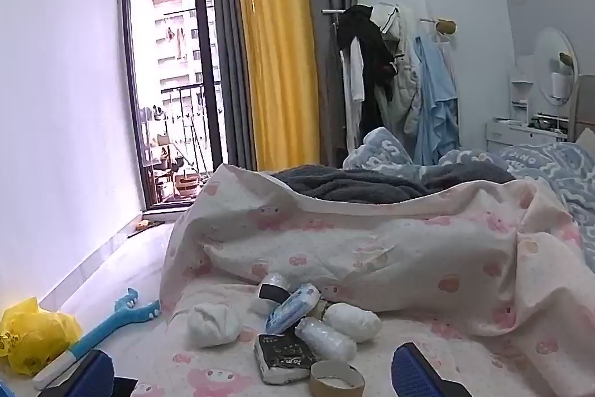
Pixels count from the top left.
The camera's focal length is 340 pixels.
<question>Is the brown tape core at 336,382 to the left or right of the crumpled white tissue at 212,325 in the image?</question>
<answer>right</answer>
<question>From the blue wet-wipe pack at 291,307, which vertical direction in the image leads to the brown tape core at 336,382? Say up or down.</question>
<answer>down</answer>
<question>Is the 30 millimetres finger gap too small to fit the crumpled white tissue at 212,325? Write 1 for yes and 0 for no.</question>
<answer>1</answer>
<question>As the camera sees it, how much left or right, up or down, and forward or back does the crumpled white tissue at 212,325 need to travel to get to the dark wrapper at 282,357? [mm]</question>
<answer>right 75 millimetres / down 25 millimetres / back 44 millimetres</answer>
